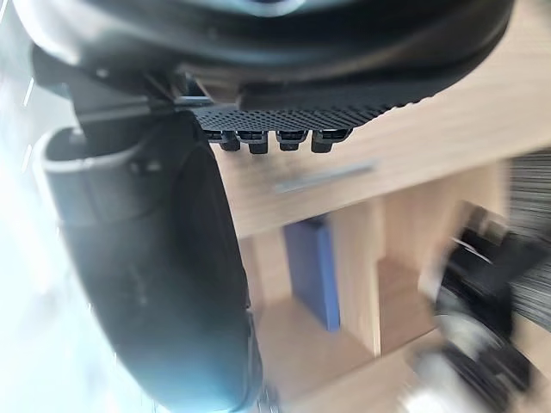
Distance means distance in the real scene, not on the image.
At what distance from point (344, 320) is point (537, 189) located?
0.54m

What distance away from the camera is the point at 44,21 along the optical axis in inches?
1.48

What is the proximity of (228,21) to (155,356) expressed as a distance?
6.4cm

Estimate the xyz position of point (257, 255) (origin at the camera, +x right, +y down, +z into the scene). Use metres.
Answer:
(-0.066, 0.136, 0.750)

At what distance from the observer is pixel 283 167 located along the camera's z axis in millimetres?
353

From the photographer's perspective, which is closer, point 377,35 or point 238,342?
point 377,35

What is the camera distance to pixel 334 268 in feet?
2.02

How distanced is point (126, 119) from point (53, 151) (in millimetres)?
12

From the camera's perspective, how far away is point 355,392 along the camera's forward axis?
0.50 metres

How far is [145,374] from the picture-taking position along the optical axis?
0.06m

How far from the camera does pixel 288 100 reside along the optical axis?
2.27 inches

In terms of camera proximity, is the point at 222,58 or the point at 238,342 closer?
the point at 222,58

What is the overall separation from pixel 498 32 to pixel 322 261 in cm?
57.7

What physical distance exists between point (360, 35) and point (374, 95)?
0.057 ft

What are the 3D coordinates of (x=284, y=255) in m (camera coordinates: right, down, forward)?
(0.012, 0.138, 0.775)

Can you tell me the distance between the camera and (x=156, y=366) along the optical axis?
0.186 feet

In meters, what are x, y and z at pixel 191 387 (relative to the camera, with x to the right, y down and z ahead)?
(-0.021, 0.043, 0.063)

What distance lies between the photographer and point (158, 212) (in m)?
0.04

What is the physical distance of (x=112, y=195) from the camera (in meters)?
0.04

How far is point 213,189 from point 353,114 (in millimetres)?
43
